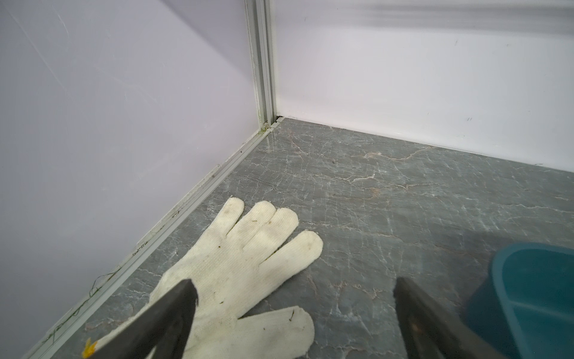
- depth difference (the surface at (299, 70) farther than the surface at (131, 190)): 168 mm
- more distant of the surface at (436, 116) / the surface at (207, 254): the surface at (436, 116)
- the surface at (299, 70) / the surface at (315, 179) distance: 247 mm
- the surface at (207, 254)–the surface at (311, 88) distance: 368 mm
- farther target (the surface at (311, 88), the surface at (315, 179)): the surface at (311, 88)
